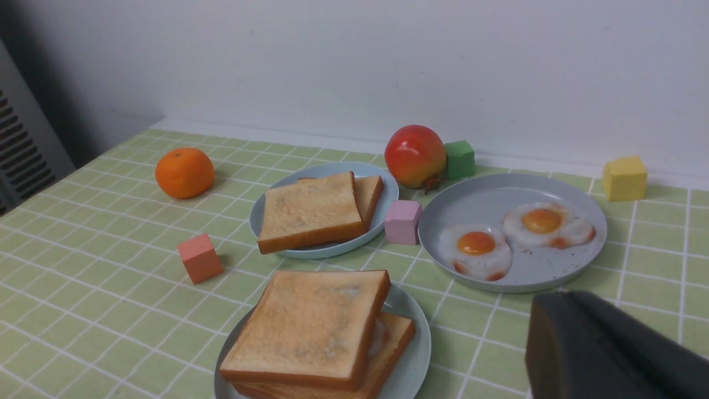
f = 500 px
### Which edge of the photo, right or left, is the egg at (473,248) farther from?
left

### If the picture were mirrored vertically, on which side of the yellow block at (623,180) would the egg at (473,248) show up, right or left?
left

